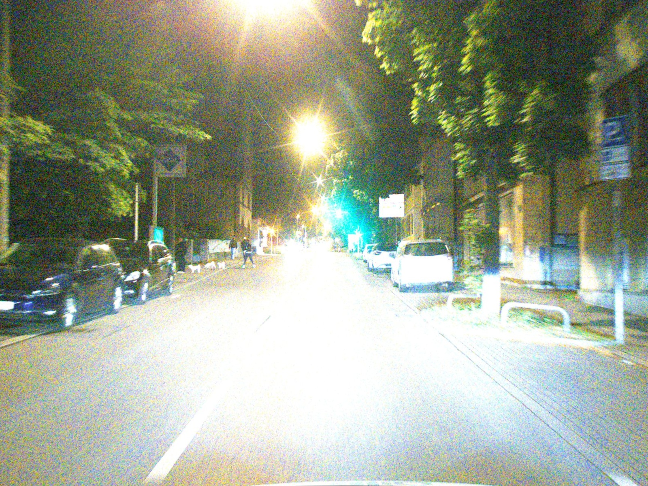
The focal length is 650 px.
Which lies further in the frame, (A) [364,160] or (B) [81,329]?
(A) [364,160]

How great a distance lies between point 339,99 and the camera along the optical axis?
130 ft

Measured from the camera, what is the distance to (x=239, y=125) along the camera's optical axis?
66066 mm

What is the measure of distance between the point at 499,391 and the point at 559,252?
14.9 meters

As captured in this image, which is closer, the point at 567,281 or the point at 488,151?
the point at 488,151

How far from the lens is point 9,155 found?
16011mm

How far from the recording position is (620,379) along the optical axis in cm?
721

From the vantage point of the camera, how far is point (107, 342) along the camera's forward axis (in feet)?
33.2

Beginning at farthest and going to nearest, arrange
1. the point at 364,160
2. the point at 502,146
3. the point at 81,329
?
the point at 364,160 → the point at 502,146 → the point at 81,329

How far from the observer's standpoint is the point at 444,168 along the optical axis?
36.2 metres

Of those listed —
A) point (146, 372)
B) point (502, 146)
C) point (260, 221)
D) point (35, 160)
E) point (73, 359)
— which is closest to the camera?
point (146, 372)

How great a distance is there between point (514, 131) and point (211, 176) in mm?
53114

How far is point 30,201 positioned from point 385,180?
22.2 meters

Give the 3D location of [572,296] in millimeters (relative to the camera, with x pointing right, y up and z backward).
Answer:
(6345, -1299, -16482)

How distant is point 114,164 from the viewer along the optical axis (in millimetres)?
17828

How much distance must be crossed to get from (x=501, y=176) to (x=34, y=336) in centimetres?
1019

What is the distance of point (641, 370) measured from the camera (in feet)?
24.9

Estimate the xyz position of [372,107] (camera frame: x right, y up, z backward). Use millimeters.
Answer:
(2863, 7563, -38239)

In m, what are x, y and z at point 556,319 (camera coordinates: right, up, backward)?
(4.13, -1.30, -11.52)

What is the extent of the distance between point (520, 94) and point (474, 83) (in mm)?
2247

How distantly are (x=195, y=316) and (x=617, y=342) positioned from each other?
26.5 feet

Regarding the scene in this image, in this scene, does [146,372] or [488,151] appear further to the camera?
[488,151]

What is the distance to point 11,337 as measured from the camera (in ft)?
33.1
